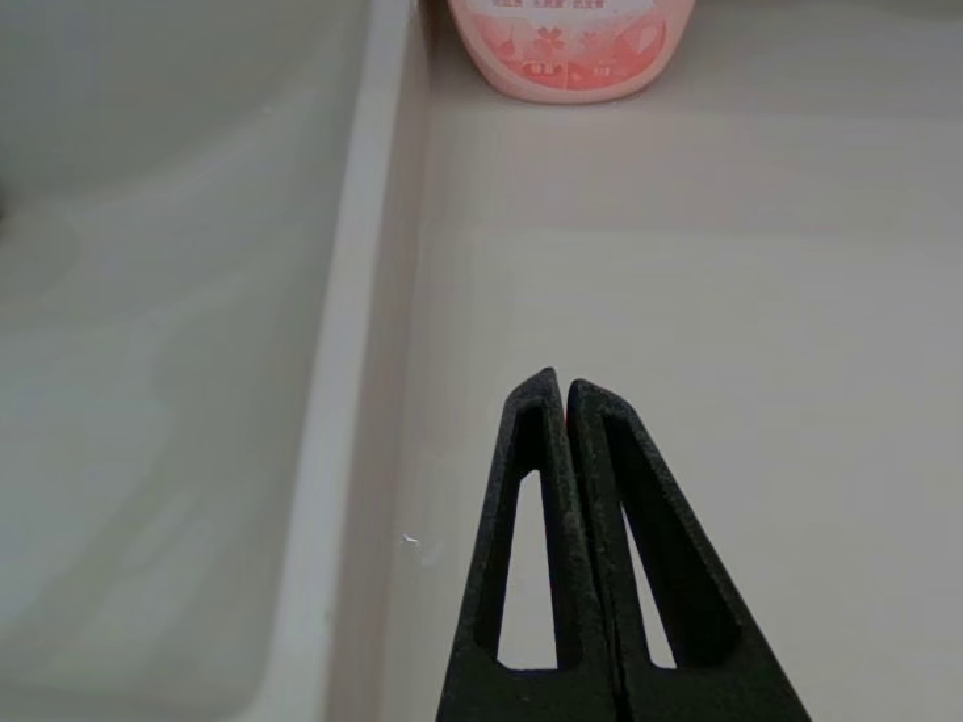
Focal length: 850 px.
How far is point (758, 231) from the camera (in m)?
0.345
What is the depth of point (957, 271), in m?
0.335
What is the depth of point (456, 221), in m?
0.350
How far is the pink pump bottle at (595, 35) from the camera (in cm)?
36.8
